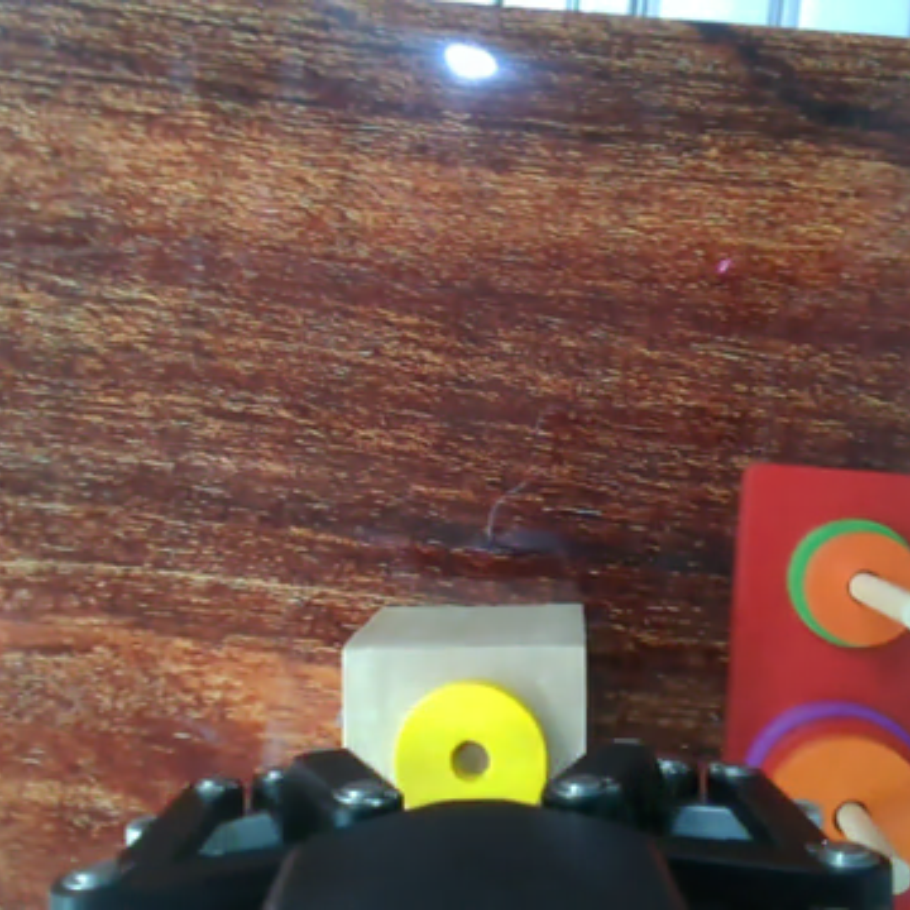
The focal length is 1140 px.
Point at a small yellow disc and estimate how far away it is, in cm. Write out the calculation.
Location: (471, 744)
Opposite edges: (396, 747), (545, 740)
Apparent span = √((545 − 396)² + (747 − 740)²) = 149 px
True span ≈ 3.5 cm
Depth = focal length × true span / apparent span = 1140 × 3.5 / 149 = 26.8 cm
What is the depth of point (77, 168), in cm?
33.9
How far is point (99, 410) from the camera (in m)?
0.339
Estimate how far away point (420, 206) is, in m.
0.334
